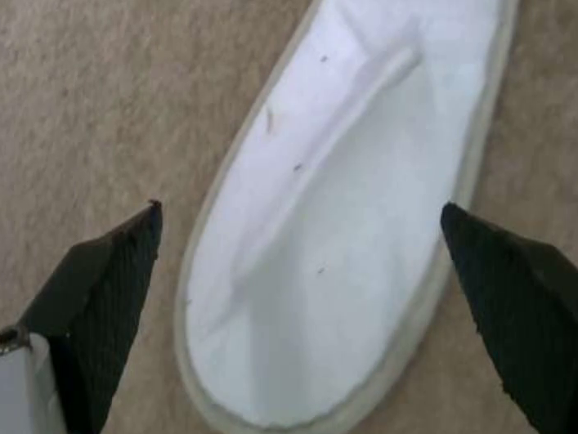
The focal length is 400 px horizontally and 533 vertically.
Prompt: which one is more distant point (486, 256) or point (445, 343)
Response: point (445, 343)

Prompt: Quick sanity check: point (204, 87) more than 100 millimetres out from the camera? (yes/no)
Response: yes

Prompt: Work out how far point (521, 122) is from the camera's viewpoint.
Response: 181 millimetres

